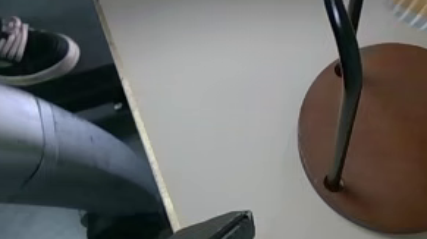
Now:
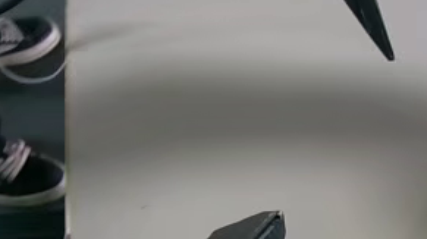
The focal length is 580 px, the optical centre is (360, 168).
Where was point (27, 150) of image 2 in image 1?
[25, 26]
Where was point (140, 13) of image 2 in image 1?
out of view
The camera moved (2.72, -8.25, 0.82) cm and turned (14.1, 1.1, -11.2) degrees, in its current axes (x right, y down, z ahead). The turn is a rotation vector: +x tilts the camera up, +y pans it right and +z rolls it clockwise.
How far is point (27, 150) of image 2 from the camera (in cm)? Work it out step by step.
Match in image 1: (25, 26)
Lens distortion: too large to triangulate
Estimated depth ≈ 106.5 cm
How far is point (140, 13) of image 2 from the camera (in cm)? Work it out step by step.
Match in image 1: out of view, so can't triangulate
Estimated depth ≈ 42.3 cm
